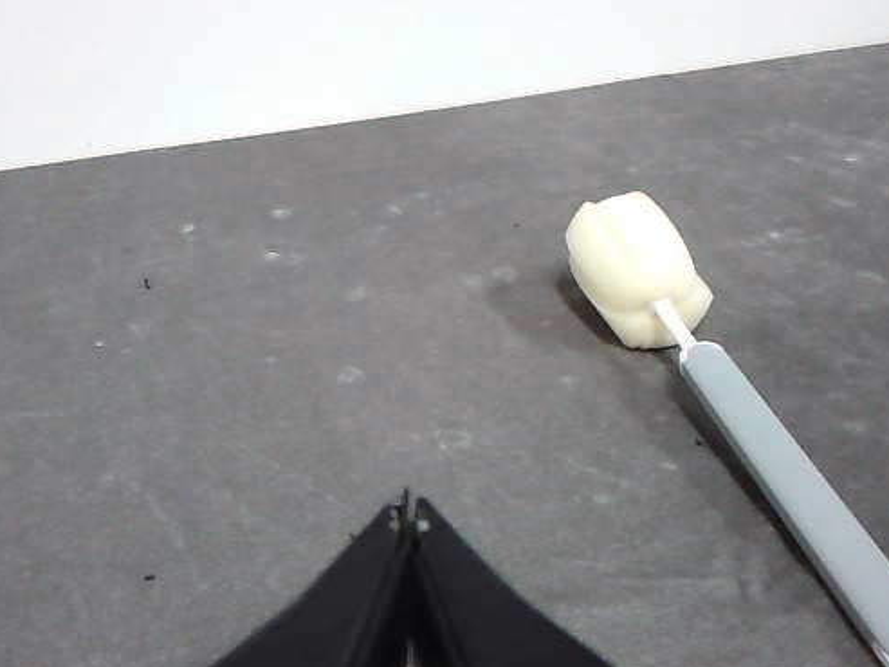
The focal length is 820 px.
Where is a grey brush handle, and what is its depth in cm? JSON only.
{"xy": [866, 583], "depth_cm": 25.0}
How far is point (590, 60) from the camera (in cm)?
78.5
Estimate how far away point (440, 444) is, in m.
0.342
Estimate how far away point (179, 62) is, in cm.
68.4
